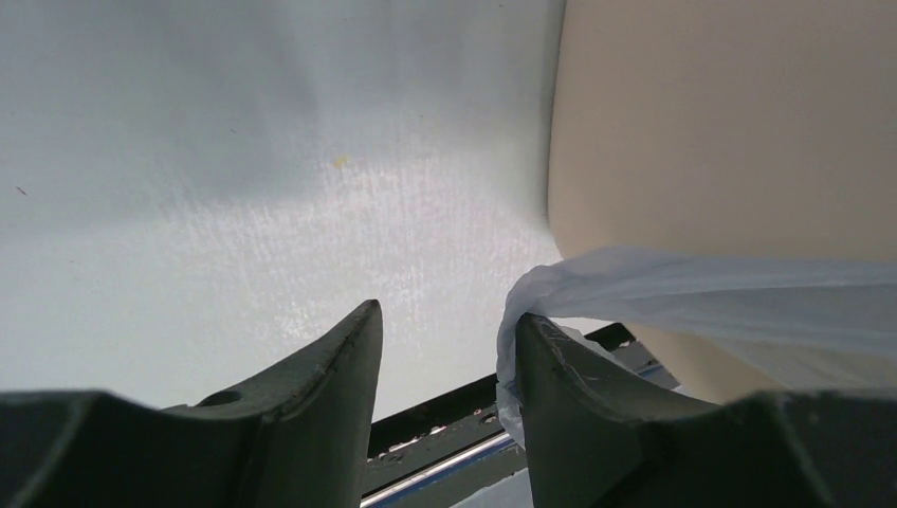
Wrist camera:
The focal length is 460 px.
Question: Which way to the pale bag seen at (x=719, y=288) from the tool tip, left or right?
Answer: right

